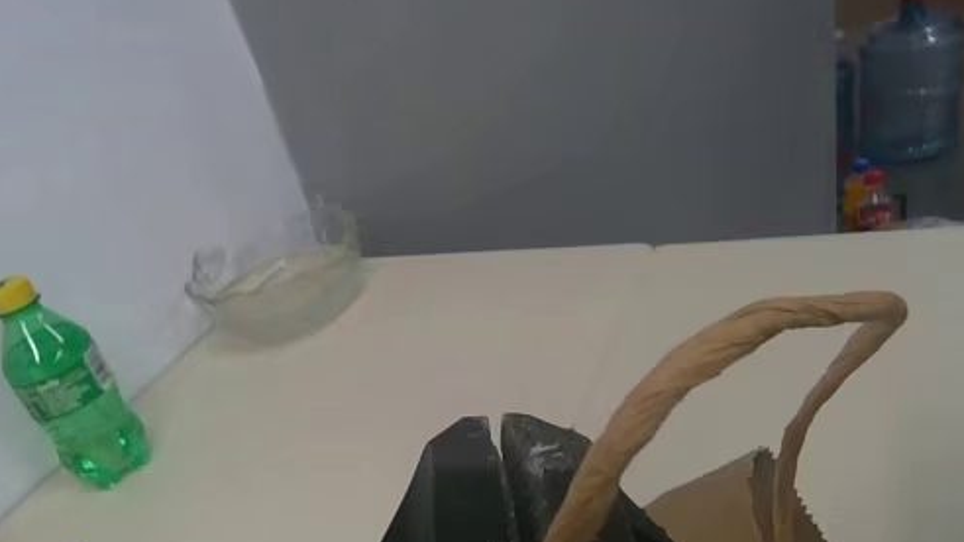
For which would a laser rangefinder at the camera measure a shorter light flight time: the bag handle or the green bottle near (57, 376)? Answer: The bag handle.
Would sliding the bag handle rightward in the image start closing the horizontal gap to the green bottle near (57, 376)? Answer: No.
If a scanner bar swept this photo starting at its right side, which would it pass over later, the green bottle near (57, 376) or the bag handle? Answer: The green bottle.
